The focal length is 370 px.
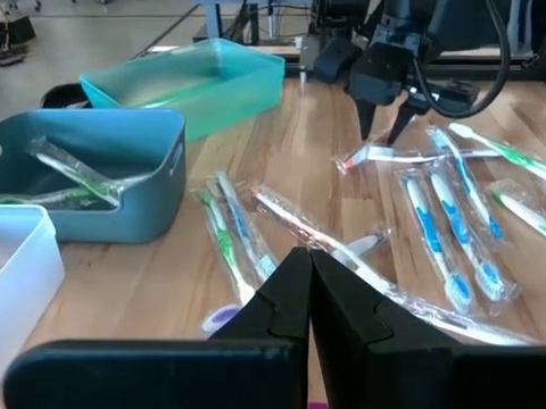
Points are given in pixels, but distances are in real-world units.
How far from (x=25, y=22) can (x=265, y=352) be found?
16.614 ft

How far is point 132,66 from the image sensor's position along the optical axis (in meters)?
0.589

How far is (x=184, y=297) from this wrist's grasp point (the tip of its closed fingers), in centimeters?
22.0

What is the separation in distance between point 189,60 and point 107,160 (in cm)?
29.5

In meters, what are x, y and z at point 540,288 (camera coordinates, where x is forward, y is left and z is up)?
(0.299, -0.221, -0.069)

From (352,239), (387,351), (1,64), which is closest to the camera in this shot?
(387,351)

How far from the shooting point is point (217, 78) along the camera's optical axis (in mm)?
676

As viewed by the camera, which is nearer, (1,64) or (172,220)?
(172,220)

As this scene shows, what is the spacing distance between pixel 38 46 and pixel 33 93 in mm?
1339

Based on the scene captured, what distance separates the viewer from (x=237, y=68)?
2.114 ft

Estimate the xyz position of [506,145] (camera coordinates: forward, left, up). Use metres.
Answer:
(0.454, -0.291, 0.073)

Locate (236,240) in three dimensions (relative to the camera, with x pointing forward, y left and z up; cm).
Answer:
(34.5, 3.5, -3.3)

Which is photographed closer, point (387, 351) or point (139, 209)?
point (387, 351)

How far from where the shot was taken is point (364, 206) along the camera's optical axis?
1.278 ft

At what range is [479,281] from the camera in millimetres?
300

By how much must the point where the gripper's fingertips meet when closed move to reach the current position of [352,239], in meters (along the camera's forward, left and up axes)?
(0.242, -0.065, -0.013)

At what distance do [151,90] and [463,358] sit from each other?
0.659 m

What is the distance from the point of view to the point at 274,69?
546 mm

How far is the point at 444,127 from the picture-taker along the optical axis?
0.512 meters

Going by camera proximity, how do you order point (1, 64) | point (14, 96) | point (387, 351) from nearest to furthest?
point (387, 351) → point (14, 96) → point (1, 64)

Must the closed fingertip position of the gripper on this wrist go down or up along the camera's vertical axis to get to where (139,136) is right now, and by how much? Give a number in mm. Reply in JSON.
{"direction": "up", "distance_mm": 97}

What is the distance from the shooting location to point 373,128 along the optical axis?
0.519 m

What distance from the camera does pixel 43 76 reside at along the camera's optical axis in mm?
3221

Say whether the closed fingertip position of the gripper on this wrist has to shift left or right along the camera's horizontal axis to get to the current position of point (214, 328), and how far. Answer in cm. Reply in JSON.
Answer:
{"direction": "left", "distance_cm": 5.3}

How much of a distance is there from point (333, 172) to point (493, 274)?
0.667 ft

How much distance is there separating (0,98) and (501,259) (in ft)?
11.743

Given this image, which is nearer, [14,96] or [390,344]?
[390,344]
